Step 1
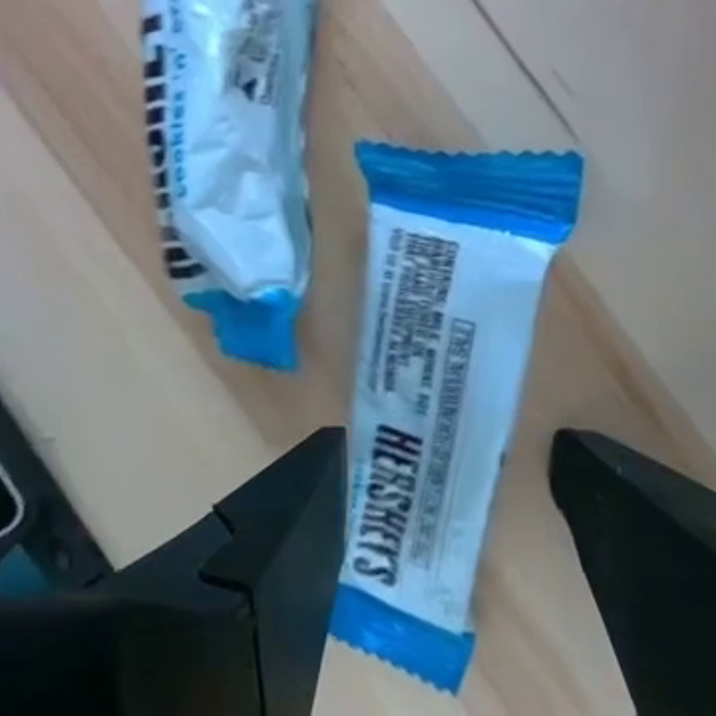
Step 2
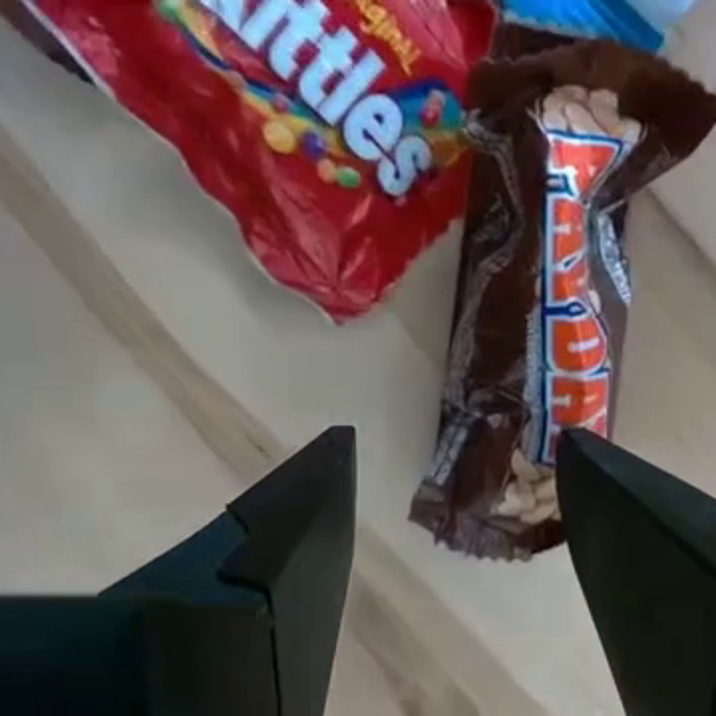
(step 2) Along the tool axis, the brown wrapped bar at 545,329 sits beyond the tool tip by 0.5 cm.
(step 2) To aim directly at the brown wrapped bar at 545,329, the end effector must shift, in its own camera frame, up.
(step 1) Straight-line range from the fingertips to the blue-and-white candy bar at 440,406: 1.4 cm.
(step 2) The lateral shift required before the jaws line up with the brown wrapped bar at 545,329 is 1.1 cm to the right.
